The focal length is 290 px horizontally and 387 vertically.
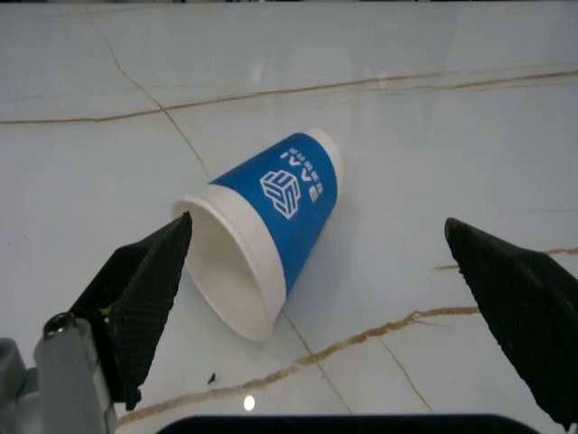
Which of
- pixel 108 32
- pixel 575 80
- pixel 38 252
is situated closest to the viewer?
pixel 38 252

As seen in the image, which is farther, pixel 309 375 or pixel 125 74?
pixel 125 74

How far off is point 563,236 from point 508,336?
0.210 metres

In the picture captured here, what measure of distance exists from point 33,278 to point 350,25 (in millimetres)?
468

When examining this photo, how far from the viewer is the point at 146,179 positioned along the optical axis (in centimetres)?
29.3

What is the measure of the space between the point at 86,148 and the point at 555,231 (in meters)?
0.458

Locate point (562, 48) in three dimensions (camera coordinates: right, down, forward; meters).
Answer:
(0.375, -0.172, 0.392)

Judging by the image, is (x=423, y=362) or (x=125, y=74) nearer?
(x=423, y=362)

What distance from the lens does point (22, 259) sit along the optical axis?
246 mm

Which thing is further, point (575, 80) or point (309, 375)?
point (575, 80)

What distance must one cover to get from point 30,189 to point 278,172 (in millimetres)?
278

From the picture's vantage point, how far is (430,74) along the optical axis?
0.374 metres

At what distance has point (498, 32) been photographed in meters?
0.428

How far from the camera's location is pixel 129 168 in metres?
0.303

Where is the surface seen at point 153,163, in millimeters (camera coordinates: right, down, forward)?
(-139, -43, 306)

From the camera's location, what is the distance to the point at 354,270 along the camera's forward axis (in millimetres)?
224

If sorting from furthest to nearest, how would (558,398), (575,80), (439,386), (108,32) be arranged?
1. (108,32)
2. (575,80)
3. (439,386)
4. (558,398)

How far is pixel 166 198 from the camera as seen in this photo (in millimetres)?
276

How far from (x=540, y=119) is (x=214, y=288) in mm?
361

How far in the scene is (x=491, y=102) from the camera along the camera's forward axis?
33.4 centimetres

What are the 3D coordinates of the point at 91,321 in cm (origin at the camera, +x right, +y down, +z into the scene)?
(-4.5, 1.8, 6.8)

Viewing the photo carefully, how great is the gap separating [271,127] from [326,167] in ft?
0.444

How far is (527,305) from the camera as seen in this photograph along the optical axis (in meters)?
0.080
